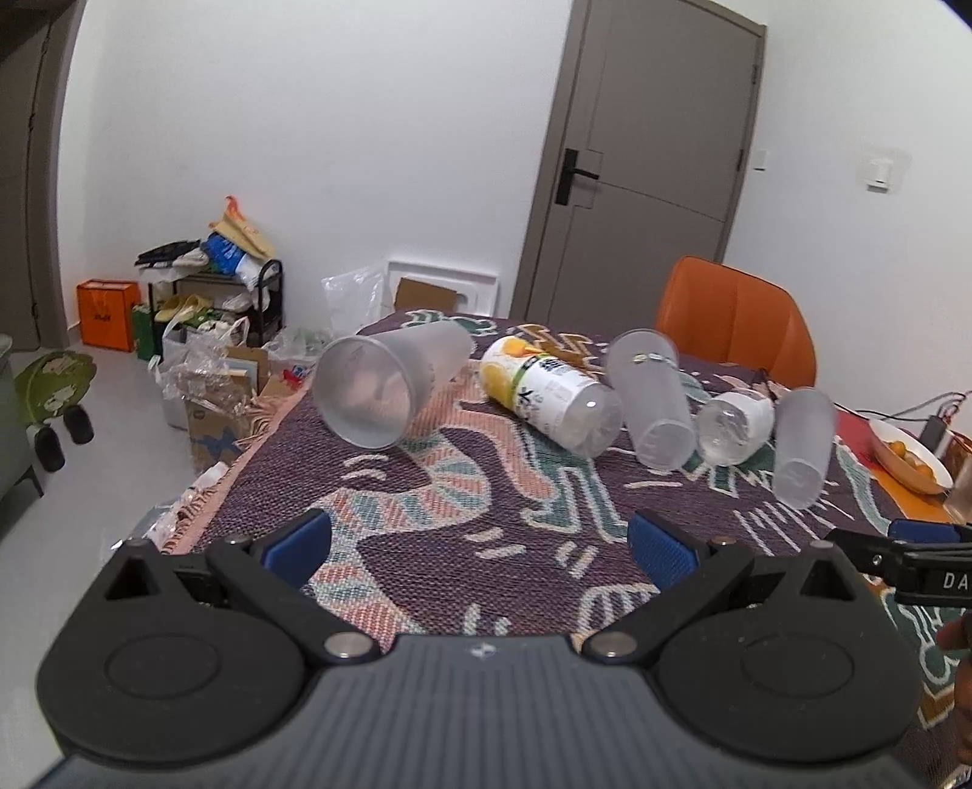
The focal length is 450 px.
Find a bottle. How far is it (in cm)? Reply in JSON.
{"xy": [578, 412], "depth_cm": 34.4}
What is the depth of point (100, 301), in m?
1.597
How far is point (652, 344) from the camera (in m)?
0.445
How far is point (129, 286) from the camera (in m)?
1.618
